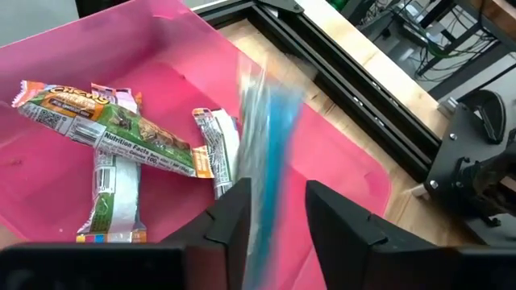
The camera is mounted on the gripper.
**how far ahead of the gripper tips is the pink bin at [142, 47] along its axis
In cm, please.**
16.4 centimeters

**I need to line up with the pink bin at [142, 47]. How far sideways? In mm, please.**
Left by 122 millimeters

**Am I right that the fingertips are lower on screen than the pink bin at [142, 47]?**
Yes

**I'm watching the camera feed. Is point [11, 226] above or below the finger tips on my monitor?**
Below

